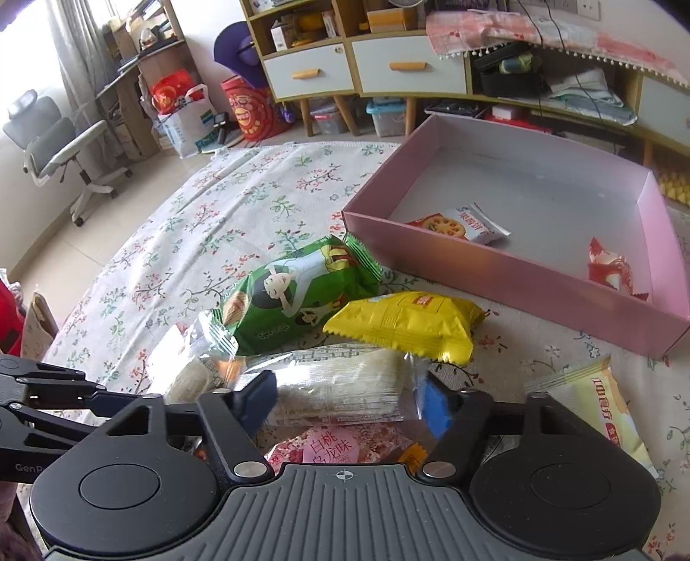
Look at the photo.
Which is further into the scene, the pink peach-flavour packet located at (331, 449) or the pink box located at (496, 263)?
Looks like the pink box.
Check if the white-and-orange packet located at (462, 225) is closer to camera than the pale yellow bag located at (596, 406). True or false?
false
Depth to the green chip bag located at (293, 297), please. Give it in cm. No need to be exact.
About 18 centimeters from the camera.
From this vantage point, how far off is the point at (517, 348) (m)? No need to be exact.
Estimated at 0.18 meters.
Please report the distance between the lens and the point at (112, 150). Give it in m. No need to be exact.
The depth is 1.86 meters.
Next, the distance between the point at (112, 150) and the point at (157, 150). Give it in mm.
Looks like 490 millimeters.
